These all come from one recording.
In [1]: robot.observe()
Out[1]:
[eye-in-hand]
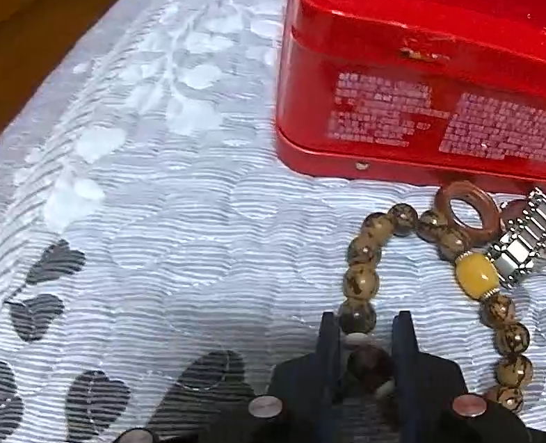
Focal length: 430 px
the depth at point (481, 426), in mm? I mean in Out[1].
The photo places point (481, 426) at a depth of 64 millimetres.

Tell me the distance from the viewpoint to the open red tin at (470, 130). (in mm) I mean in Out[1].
The distance from the camera to the open red tin at (470, 130) is 142 millimetres.

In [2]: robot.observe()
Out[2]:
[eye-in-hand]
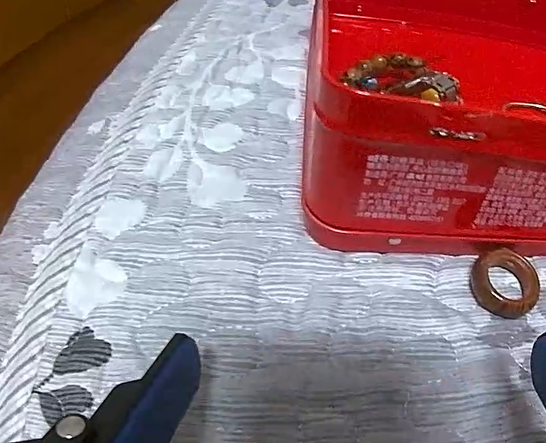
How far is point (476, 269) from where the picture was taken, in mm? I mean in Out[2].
In camera coordinates, point (476, 269) has a depth of 143 millimetres.

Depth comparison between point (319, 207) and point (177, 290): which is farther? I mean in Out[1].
When point (319, 207) and point (177, 290) are compared by camera distance, the farther is point (319, 207).

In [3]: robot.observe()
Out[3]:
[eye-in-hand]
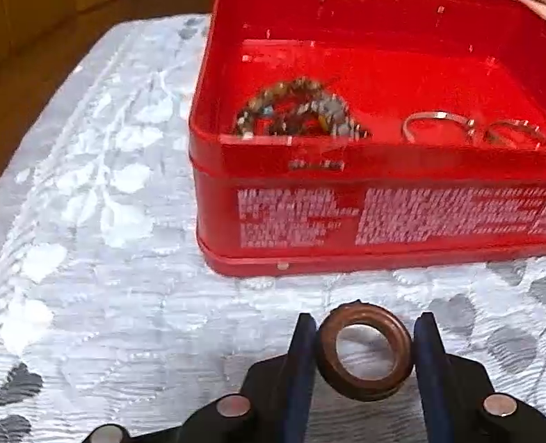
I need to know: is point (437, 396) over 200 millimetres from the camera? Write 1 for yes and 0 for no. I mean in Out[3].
0

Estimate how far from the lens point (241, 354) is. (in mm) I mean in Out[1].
Point (241, 354) has a depth from the camera of 120 millimetres.

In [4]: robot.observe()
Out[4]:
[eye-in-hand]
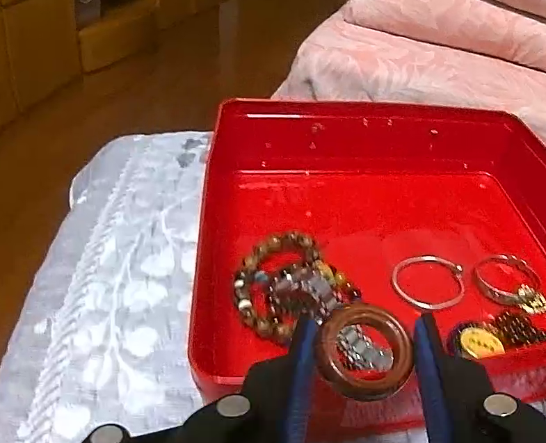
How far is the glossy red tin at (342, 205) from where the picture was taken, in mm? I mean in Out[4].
In camera coordinates, the glossy red tin at (342, 205) has a depth of 324 millimetres.

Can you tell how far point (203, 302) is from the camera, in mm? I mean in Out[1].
Point (203, 302) has a depth from the camera of 129 millimetres.

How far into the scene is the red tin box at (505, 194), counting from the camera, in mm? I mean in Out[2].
The distance between the lens and the red tin box at (505, 194) is 129 millimetres.

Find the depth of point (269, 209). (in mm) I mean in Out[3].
The scene depth at point (269, 209) is 145 millimetres.

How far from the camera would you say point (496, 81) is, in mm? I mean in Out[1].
Along the camera's viewing axis, point (496, 81) is 124 millimetres out.

